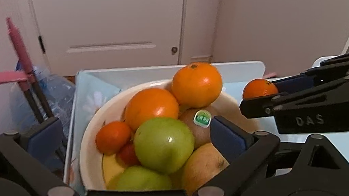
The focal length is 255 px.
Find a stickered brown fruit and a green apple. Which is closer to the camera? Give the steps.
Stickered brown fruit: pixel (202, 119), depth ≈ 26.3 cm
Green apple: pixel (164, 145), depth ≈ 21.3 cm
Depths: 21.3 < 26.3
Closer to the camera: green apple
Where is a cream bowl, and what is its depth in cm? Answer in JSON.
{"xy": [91, 123], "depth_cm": 27.3}
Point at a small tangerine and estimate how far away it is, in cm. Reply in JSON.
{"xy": [113, 137], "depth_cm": 25.3}
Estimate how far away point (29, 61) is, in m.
0.443
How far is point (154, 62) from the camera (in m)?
1.483
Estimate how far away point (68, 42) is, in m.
1.346
